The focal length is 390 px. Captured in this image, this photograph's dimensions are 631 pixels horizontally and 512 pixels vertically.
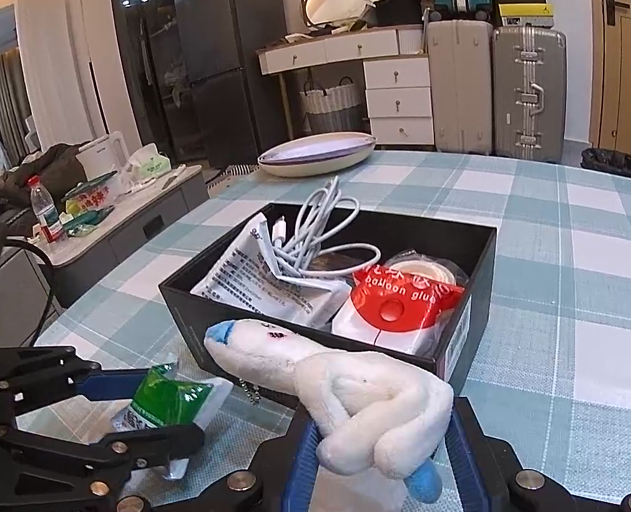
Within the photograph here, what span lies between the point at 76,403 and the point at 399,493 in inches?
10.33

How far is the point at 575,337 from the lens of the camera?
0.21 metres

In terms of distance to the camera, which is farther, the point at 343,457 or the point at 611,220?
the point at 611,220

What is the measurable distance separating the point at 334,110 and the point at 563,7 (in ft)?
4.77

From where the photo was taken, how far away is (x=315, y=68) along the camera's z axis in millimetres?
2295

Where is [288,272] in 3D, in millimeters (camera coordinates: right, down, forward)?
(-16, 9, 224)

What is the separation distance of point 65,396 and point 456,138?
6.356 ft

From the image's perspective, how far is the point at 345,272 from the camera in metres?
0.22

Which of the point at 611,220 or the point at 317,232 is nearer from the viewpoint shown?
the point at 317,232

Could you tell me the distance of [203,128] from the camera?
2499 millimetres

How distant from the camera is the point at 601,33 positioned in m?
1.42

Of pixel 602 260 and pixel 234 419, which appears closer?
pixel 234 419

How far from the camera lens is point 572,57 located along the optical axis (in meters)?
1.60

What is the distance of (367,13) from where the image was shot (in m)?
1.70

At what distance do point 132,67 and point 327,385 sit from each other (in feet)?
11.00

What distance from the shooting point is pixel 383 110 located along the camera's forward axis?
6.249 feet

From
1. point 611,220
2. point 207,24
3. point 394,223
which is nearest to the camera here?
point 394,223

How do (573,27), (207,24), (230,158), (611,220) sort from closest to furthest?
(611,220) < (573,27) < (207,24) < (230,158)

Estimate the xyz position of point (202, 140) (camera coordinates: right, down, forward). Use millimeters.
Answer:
(-816, -831, 2559)

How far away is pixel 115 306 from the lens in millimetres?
372

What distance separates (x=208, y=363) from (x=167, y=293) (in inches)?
2.27

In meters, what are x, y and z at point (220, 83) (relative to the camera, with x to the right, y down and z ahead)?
(-0.642, -1.108, 2.235)

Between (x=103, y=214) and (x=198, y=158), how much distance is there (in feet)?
6.09
